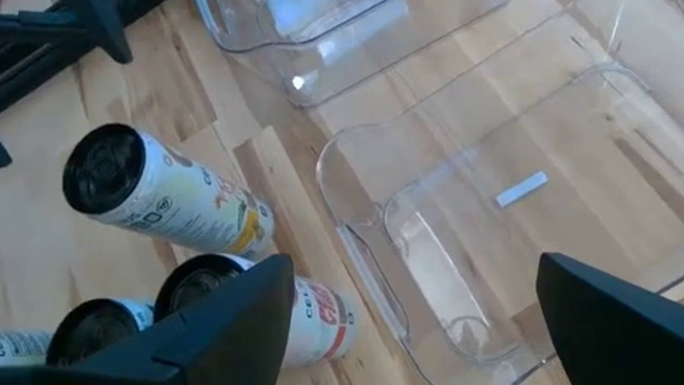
Relative to the camera, is the surface at (265, 142) nearer than the surface at (640, 361)?
A. Yes
B. No
Answer:
B
Determine whether the surface at (312, 46) is located at a distance greater than 9.9 in from the camera.
A. Yes
B. No
Answer:
A
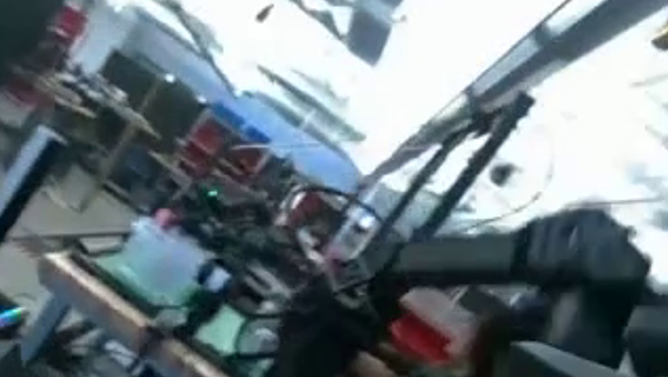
Relative to the camera, is the surface at (22, 30) nearer than the surface at (93, 17)?
A. No
B. Yes
Answer:
B
Determine whether the surface at (658, 108) is located at a distance greater than 100 in from the camera.
A. Yes
B. No
Answer:
A
